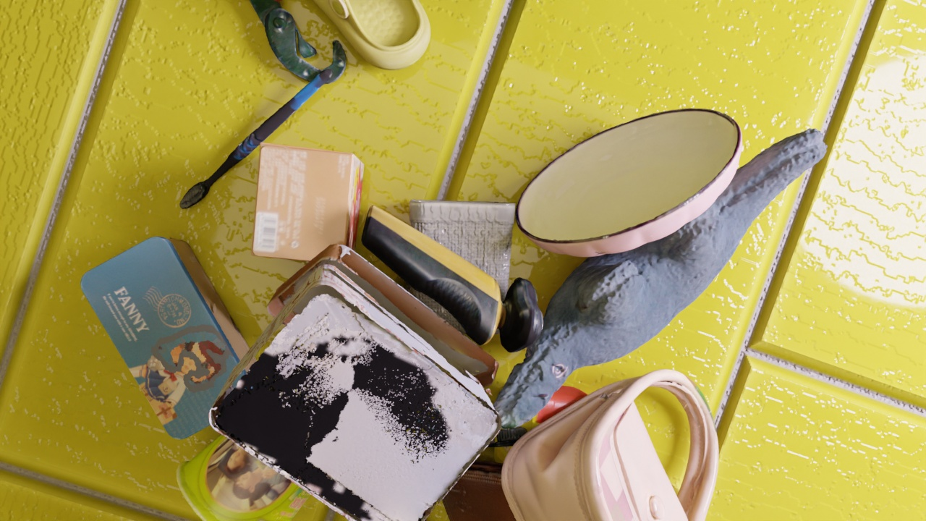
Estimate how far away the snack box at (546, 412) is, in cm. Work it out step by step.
Edges: (489, 448), (577, 388)
Actual size ≈ 9.8 cm
Apparent size = √((577 - 489)² + (448 - 388)²) = 107 px
Focal length ≈ 660 px
Depth = focal length × actual size / apparent size = 660 × 9.8 / 107 = 60.4 cm
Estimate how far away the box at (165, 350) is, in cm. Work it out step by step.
Edges: (106, 261), (206, 427)
Actual size ≈ 17.5 cm
Apparent size = √((206 - 106)² + (427 - 261)²) = 194 px
Depth = focal length × actual size / apparent size = 660 × 17.5 / 194 = 59.5 cm
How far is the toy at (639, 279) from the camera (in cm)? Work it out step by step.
Edges: (503, 425), (821, 132)
Actual size ≈ 37.5 cm
Apparent size = √((821 - 503)² + (425 - 132)²) = 432 px
Depth = focal length × actual size / apparent size = 660 × 37.5 / 432 = 57.3 cm
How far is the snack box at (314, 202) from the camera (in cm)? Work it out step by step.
Edges: (305, 148), (305, 261)
Actual size ≈ 9.9 cm
Apparent size = 261 - 148 = 113 px
Depth = focal length × actual size / apparent size = 660 × 9.9 / 113 = 57.8 cm
